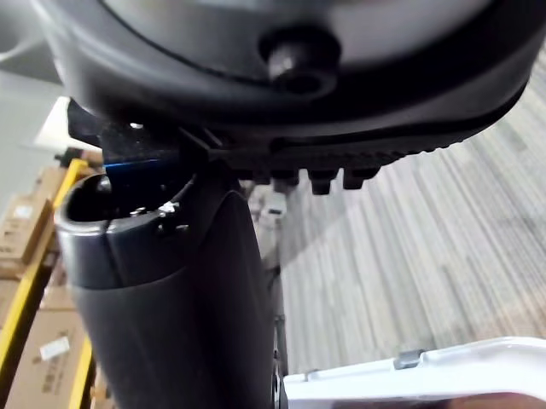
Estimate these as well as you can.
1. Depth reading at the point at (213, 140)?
63 mm
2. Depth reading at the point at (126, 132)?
59 mm
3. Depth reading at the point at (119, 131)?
59 mm
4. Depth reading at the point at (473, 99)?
55 mm
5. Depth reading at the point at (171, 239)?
51 mm
